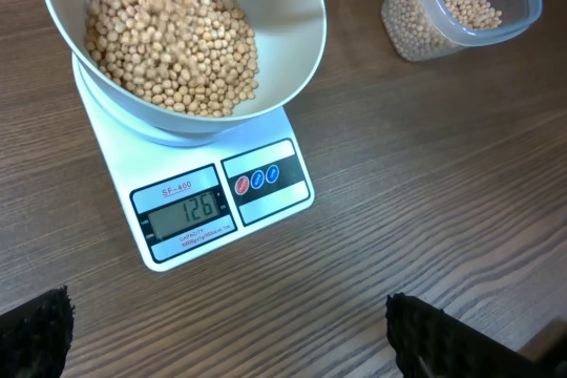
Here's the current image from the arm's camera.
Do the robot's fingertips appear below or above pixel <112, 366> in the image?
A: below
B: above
B: above
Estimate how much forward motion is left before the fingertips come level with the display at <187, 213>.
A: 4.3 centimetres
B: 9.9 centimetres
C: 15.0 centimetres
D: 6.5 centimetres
C: 15.0 centimetres
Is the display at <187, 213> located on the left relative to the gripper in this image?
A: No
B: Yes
B: Yes
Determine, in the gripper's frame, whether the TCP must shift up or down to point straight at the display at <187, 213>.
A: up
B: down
B: down
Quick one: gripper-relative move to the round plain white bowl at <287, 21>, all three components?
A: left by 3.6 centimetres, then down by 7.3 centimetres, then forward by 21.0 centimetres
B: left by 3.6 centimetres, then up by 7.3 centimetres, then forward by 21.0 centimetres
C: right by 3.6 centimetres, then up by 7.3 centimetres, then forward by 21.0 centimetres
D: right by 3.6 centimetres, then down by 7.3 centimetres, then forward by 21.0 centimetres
C: right by 3.6 centimetres, then up by 7.3 centimetres, then forward by 21.0 centimetres
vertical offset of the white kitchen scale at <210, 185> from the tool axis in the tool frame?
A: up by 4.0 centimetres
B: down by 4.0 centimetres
B: down by 4.0 centimetres
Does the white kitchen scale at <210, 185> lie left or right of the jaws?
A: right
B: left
B: left
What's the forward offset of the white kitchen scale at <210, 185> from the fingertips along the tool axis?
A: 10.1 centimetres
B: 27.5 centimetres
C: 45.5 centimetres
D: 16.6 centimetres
D: 16.6 centimetres
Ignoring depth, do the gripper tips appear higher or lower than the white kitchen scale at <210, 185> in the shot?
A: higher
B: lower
B: lower
